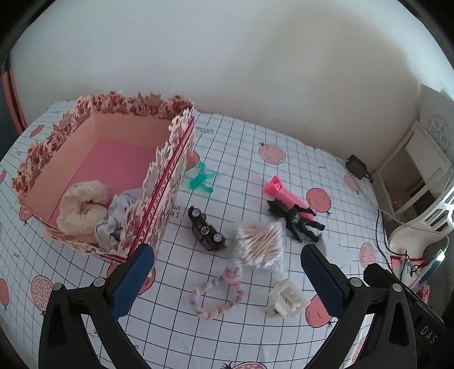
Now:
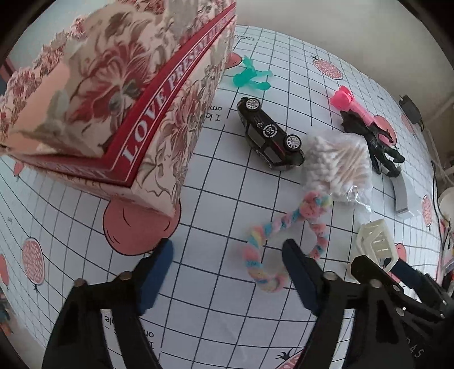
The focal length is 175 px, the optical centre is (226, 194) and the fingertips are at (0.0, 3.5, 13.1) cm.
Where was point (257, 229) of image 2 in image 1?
[197, 286]
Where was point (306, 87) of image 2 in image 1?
[245, 181]
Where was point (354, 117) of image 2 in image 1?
[278, 204]
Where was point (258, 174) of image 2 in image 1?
[200, 253]
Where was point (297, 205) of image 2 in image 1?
[222, 272]
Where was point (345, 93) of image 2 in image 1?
[274, 184]
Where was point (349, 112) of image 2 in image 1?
[274, 200]
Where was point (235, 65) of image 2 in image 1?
[193, 166]
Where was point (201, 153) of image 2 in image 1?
[167, 240]
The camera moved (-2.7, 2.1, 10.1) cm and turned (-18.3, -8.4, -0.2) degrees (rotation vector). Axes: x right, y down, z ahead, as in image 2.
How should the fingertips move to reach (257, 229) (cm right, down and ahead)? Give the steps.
Same point in image 1: (197, 286)
Lens distortion: too large to triangulate
Depth ≈ 12.7 cm
Right of the camera = (x − centre x) × depth / focal length = (257 − 226) × 12.7 / 175 = 2.2 cm
Down from the camera = (y − centre y) × depth / focal length = (229 − 194) × 12.7 / 175 = 2.5 cm
Offset = (right, down, depth) − fingertips = (2.2, 2.5, 12.7) − (0.0, 3.5, 13.1) = (2.2, -1.0, -0.4) cm
Between the fingers? maybe
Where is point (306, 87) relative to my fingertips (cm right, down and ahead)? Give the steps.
Same point in image 1: (245, 181)
Lens distortion: too large to triangulate
Depth ≈ 18.0 cm
Right of the camera ≈ 10.5 cm
Down from the camera ≈ -14.1 cm
Offset = (right, down, depth) − fingertips = (10.5, -14.1, 18.0) − (0.0, 3.5, 13.1) = (10.5, -17.6, 4.9) cm
Between the fingers? no
